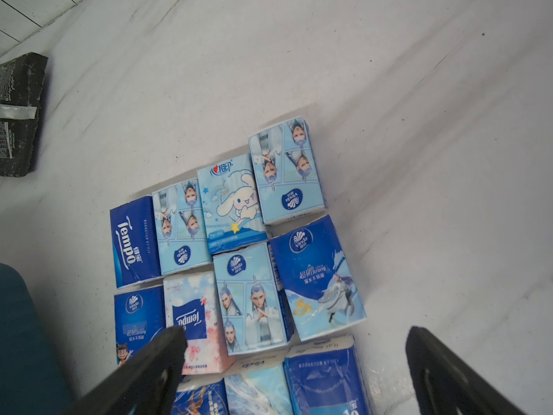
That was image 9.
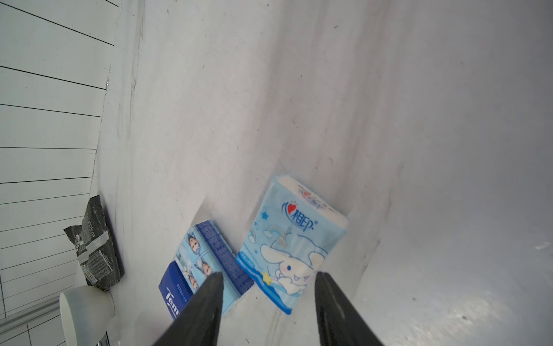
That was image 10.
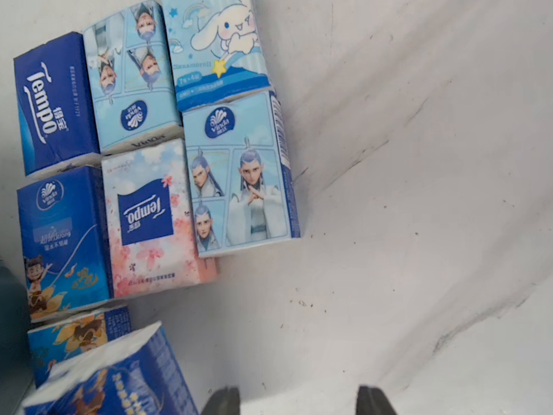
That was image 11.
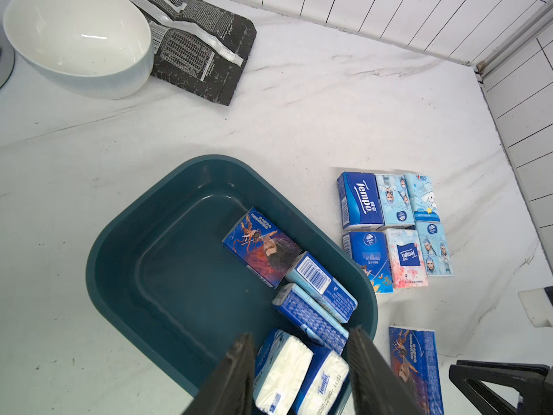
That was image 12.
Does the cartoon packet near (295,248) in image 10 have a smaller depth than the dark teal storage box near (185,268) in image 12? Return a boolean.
true
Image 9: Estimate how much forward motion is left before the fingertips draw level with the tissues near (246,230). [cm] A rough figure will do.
10
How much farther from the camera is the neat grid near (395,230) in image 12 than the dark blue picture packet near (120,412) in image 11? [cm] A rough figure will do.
19
